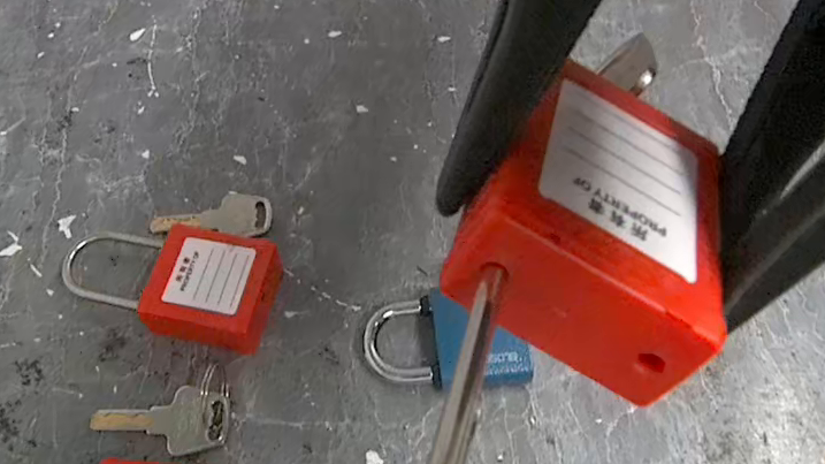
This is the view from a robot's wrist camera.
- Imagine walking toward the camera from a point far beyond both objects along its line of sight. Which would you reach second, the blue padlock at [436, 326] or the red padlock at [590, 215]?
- The red padlock
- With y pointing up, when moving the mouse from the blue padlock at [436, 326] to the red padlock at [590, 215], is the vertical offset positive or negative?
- Positive
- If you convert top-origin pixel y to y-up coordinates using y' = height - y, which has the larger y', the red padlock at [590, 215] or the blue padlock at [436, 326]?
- The red padlock
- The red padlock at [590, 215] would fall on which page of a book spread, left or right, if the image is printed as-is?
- Right
